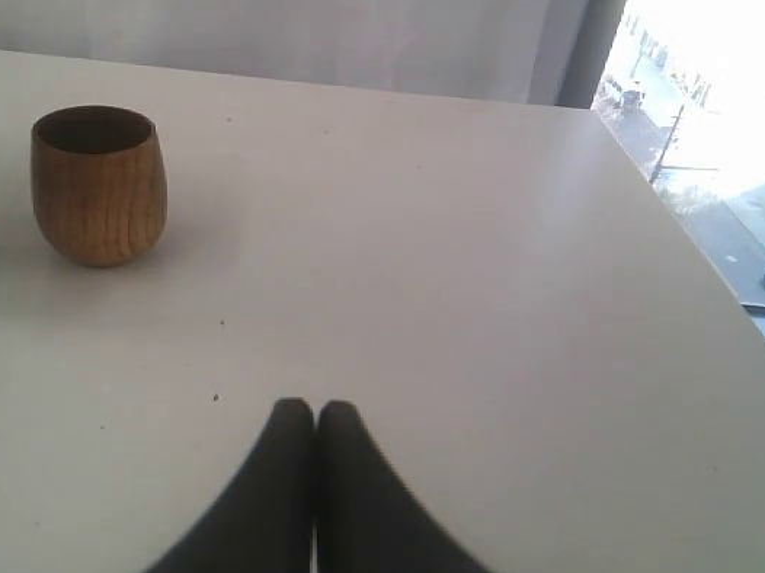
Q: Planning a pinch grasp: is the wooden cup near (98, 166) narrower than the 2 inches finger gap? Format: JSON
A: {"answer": false}
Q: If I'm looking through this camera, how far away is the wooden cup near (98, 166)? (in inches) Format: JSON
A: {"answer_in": 16.2}
